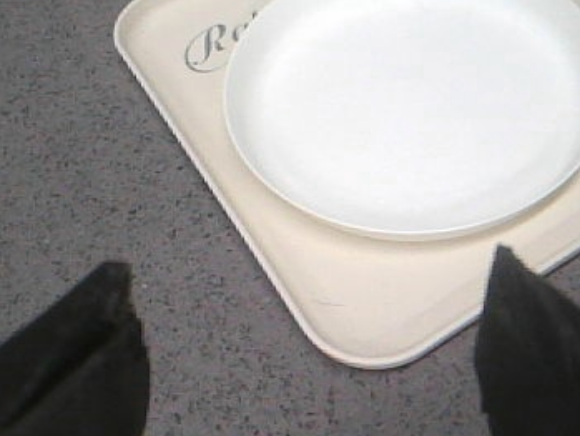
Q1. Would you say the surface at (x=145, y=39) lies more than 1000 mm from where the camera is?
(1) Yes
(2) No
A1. (2) No

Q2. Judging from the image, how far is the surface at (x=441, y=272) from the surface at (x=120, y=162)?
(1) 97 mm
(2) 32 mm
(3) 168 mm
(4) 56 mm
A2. (3) 168 mm

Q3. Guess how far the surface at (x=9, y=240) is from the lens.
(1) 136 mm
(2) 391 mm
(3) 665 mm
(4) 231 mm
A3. (2) 391 mm

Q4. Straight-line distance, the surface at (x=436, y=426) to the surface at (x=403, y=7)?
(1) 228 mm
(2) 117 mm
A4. (1) 228 mm

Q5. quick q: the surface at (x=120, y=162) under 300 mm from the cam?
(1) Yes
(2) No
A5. (2) No

